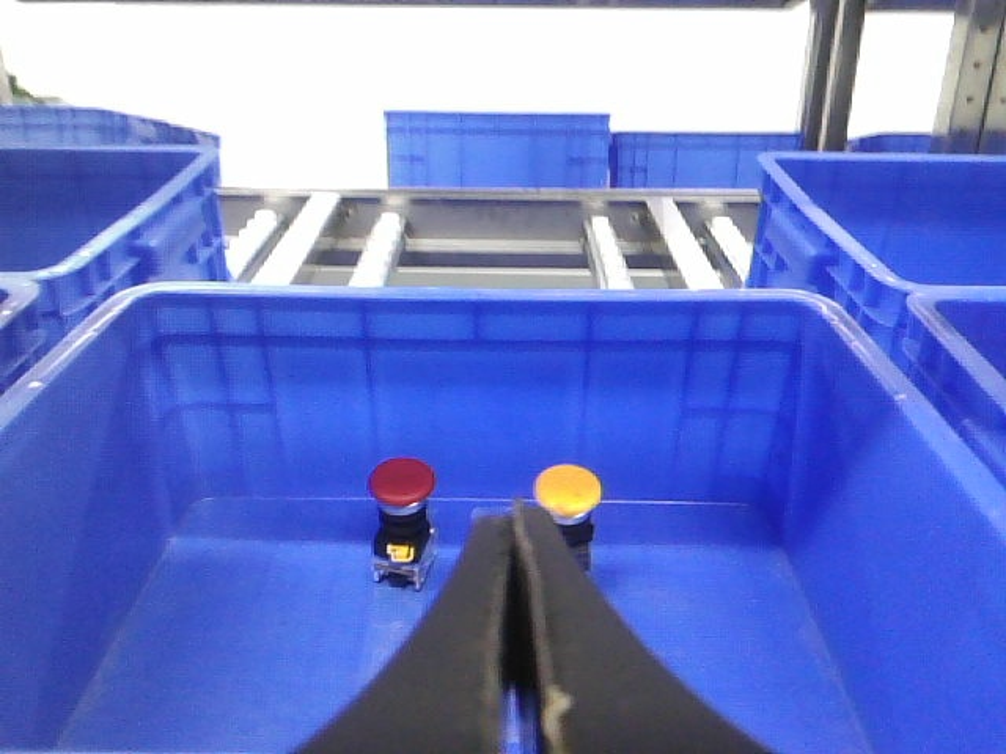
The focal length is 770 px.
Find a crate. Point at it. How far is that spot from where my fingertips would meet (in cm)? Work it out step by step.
Where the fingertips would meet: at (513, 569), depth ≈ 11.7 cm
Crate: at (445, 150), depth ≈ 137.4 cm
Forward = object depth − fingertip depth = 137.4 − 11.7 = 125.7 cm
Right of the fingertips ≈ -11.3 cm
Down from the fingertips ≈ -40.7 cm
Straight-line distance = √(forward² + right² + down²) = √(125.7² + (-11.3)² + (-40.7)²) = 132.6 cm
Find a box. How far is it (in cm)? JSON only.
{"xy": [892, 226], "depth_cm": 75.4}
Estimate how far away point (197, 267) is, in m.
0.69
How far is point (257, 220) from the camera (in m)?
1.04
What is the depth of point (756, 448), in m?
0.51
